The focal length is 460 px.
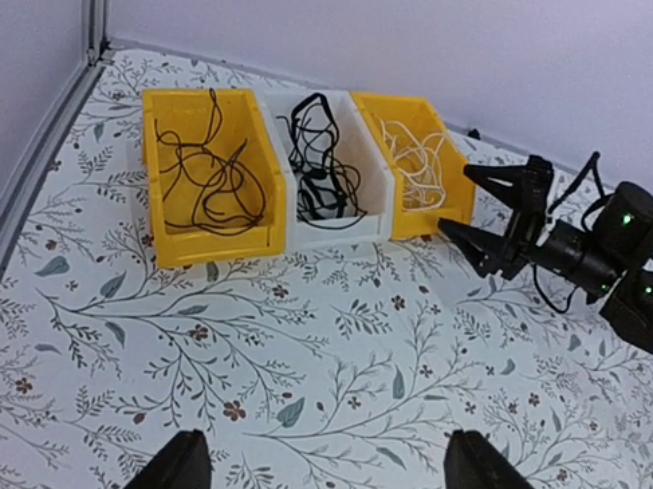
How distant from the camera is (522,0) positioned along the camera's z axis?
0.54m

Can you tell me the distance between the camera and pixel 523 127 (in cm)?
73.3

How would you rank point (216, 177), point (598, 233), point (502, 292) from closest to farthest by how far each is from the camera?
point (598, 233)
point (216, 177)
point (502, 292)

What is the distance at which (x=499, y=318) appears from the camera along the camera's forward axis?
1.684ft

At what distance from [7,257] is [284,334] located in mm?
280

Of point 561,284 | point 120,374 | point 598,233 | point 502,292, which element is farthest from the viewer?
point 561,284

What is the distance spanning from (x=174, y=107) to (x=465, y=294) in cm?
38.6

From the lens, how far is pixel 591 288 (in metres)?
0.43

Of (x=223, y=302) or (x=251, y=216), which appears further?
(x=251, y=216)

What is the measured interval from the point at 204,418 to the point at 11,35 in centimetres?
41.3

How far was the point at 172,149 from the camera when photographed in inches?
18.46

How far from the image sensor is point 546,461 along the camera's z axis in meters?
0.42

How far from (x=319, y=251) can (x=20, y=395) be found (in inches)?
12.76

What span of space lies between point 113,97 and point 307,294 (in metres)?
0.34

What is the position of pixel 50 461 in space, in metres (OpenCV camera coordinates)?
(-0.215, 0.172, 0.286)

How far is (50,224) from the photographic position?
392 mm

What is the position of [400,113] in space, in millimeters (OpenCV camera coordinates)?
(96, -170, 570)

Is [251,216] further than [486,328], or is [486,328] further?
[486,328]

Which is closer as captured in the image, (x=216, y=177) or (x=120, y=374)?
(x=120, y=374)

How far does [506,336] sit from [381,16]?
1.477 feet

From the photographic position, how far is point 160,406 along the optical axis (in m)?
0.34

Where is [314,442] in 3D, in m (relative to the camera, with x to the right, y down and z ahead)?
(-0.010, 0.172, 0.371)

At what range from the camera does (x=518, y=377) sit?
0.48m
